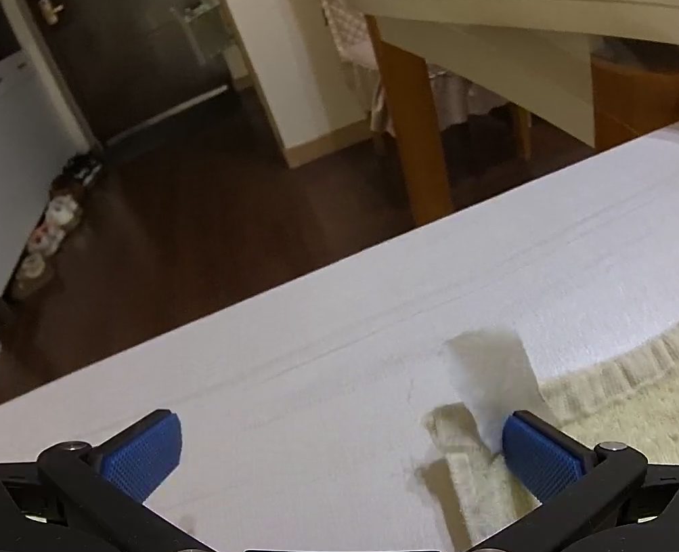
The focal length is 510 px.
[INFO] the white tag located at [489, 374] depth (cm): 17.5
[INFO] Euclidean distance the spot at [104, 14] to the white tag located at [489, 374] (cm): 313.6
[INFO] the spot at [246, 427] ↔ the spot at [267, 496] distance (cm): 3.4
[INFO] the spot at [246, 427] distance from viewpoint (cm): 19.0
